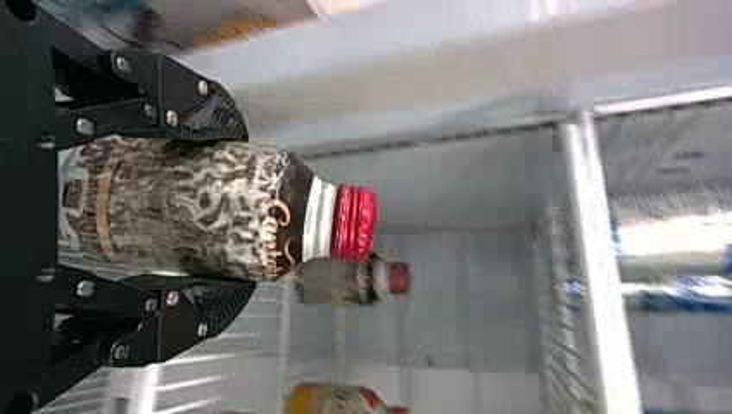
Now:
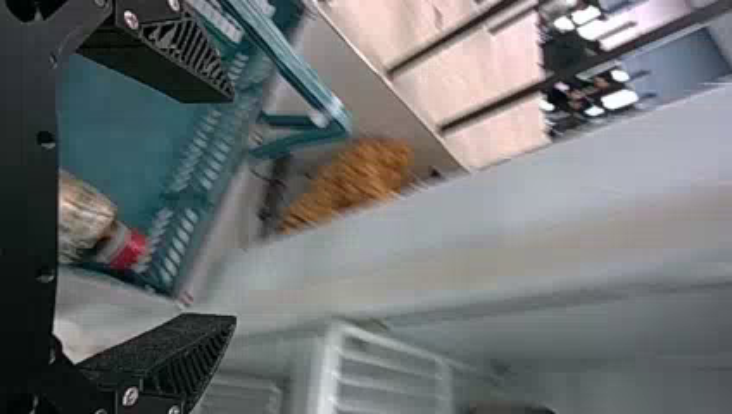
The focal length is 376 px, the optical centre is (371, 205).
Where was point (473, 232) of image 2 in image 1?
[304, 68]
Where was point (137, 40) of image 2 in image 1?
on the gripper
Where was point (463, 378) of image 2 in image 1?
hidden
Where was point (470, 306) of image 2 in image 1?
[308, 149]
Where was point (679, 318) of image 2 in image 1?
[460, 175]
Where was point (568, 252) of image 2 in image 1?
[374, 95]
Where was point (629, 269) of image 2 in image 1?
[418, 119]
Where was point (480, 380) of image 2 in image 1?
hidden
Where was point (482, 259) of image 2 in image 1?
[311, 95]
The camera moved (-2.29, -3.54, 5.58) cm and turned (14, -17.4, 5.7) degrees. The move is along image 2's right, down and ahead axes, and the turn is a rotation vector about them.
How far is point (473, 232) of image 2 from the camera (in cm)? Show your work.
Same point in image 1: (304, 68)
Lens distortion: small
With the camera's turn undone = (304, 68) rotated by (-14, 17.4, -5.7) degrees = (412, 168)
Disparity in y = 168 - 232 = -64 px
Pixels from centre = 168 - 205 = -37 px
Depth = (focal length × move down - pixels from centre × move ahead) / disparity = (376 × (-3.54) - (-37) × 5.58) / (-64) = (-1331.04 - (-206.46)) / (-64) = -1124.58 / (-64) = 17.6 cm
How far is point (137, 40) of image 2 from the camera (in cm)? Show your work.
Same point in image 1: it moves with the camera, so can't triangulate
Depth by eye ≈ 11.4 cm
